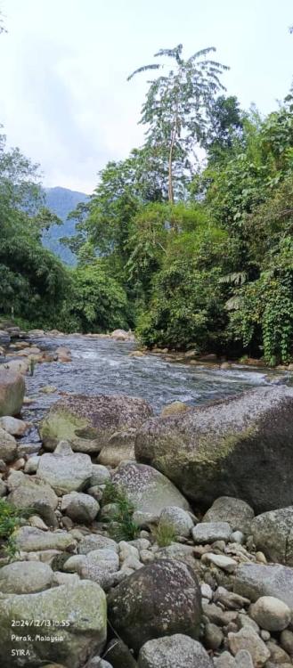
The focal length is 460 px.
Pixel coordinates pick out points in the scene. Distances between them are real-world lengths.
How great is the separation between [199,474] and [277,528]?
80 centimetres

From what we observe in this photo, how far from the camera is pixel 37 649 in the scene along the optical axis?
1.76m

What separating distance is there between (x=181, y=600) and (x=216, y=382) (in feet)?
22.8

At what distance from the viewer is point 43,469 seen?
3.75m

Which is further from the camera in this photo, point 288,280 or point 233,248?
point 233,248

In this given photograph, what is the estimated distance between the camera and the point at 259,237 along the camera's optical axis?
1368cm

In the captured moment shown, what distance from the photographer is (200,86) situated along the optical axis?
84.5 feet

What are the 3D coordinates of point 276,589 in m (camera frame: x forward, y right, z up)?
(2.26, 0.64, -1.25)

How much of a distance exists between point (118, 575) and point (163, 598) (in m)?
0.34

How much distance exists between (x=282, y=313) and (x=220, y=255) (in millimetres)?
3962

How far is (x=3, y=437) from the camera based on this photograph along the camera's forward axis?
4.30 meters

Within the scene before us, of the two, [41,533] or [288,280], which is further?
[288,280]

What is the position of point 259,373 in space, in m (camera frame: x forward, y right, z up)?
(10.36, 2.54, -0.89)

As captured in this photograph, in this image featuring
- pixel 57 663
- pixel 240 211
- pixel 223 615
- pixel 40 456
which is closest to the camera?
pixel 57 663

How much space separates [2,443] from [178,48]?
87.4 feet

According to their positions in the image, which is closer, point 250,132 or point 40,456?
point 40,456

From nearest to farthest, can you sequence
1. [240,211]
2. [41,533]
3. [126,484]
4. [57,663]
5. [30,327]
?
[57,663] → [41,533] → [126,484] → [240,211] → [30,327]

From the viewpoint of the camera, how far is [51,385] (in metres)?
7.90

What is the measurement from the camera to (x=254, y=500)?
328cm

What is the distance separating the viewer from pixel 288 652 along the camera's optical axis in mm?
2023

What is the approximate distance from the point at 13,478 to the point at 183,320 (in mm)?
11002

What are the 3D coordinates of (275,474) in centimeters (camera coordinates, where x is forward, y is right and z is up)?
(327, 92, -99)

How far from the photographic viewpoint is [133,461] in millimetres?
4145
